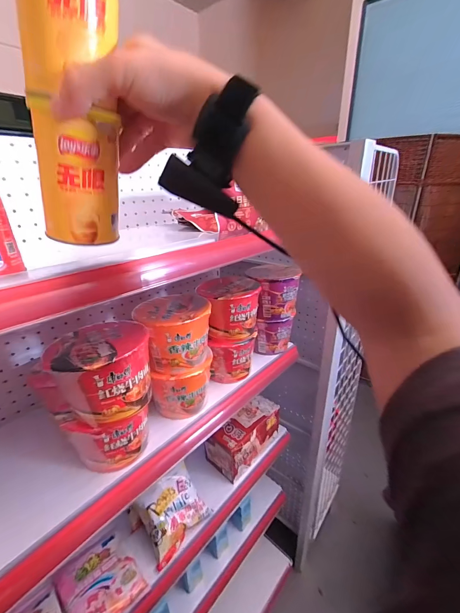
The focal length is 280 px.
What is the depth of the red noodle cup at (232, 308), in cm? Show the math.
Edge pixels: (230, 276), (230, 340)
Physical size ≈ 13.6 cm
Size in pixels = 340 − 276 = 64 px
Distance = focal length × physical size / size in pixels = 280 × 13.6 / 64 = 59.5 cm
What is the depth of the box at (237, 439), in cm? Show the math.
Edge pixels: (276, 404), (215, 467)
Physical size ≈ 25.1 cm
Size in pixels = √((276 − 215)² + (467 − 404)²) = 88 px
Distance = focal length × physical size / size in pixels = 280 × 25.1 / 88 = 79.9 cm
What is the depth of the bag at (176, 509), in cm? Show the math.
Edge pixels: (182, 461), (158, 570)
Physical size ≈ 25.5 cm
Size in pixels = √((182 − 158)² + (570 − 461)²) = 112 px
Distance = focal length × physical size / size in pixels = 280 × 25.5 / 112 = 63.8 cm
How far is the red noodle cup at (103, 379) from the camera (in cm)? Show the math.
Edge pixels: (43, 368), (150, 368)
Physical size ≈ 15.4 cm
Size in pixels = 150 − 43 = 107 px
Distance = focal length × physical size / size in pixels = 280 × 15.4 / 107 = 40.3 cm
